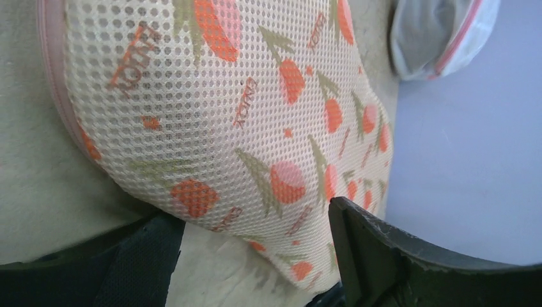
which one closer to camera, the surface at <457, 109> or the surface at <139, 248>? surface at <139, 248>
Camera distance of the surface at <354, 86>? I need it in cm. Roughly is fine. Just the number. 19
Can you tell how far the surface at <315, 22> is from the camera? I need it in cm. Roughly is fine. Just the number. 15
Of the surface at <428, 217> and the surface at <20, 133>, which one is farther from the camera? surface at <428, 217>
Does the surface at <54, 46> lie beyond 14 cm of the camera? No.
I want to know how far the surface at <428, 217> is from the surface at <315, 22>. I need it in cm. Roughly is fine. Just the number. 51
Please determine how far apart the surface at <354, 86> and the surface at <457, 109> are. I need it in cm. Roughly is fine. Just the number. 42
